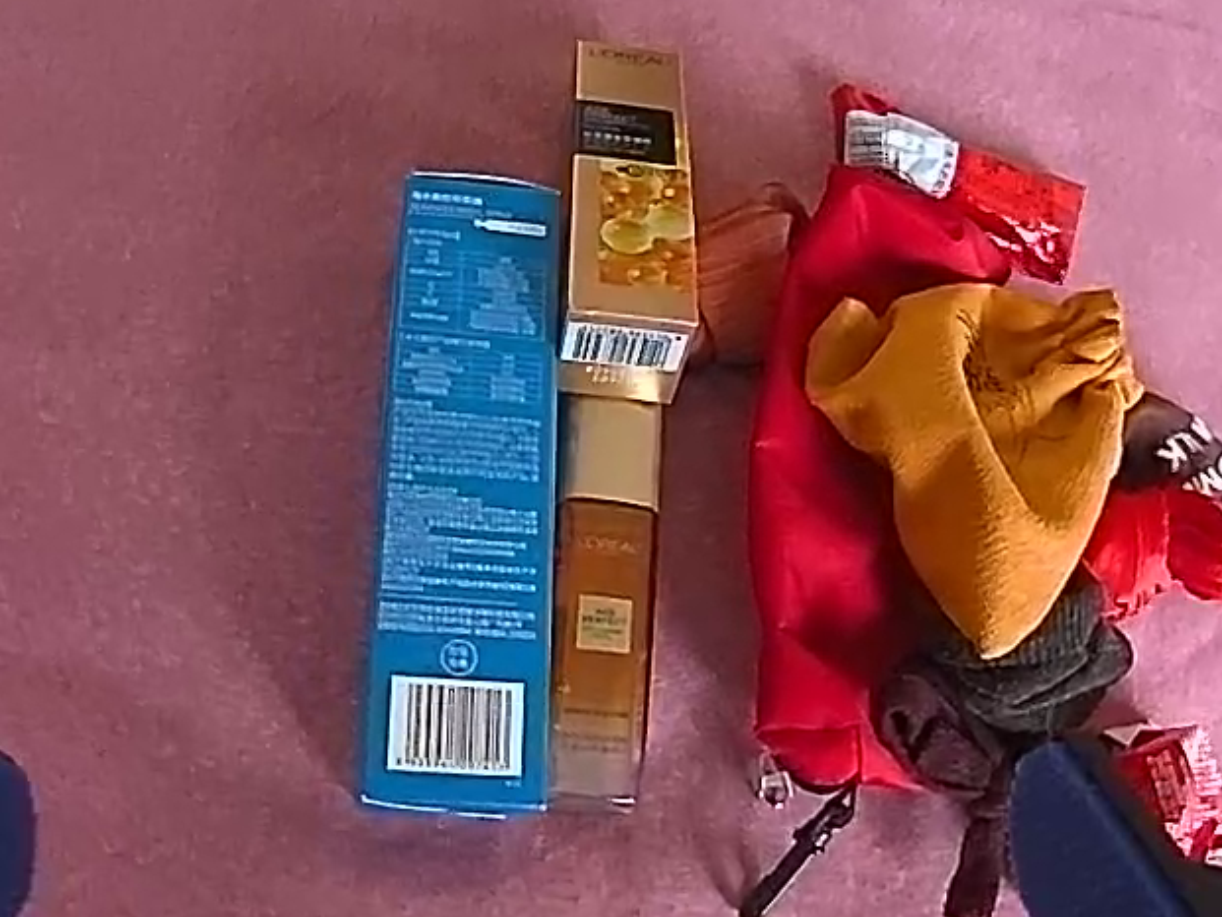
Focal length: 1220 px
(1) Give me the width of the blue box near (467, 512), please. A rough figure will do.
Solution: I'd say 4 cm.
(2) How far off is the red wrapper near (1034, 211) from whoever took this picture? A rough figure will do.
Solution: Approximately 41 cm.
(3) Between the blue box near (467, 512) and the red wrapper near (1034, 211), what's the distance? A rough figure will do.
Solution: Roughly 25 cm.
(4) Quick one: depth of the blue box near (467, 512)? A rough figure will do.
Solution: It's about 30 cm away.
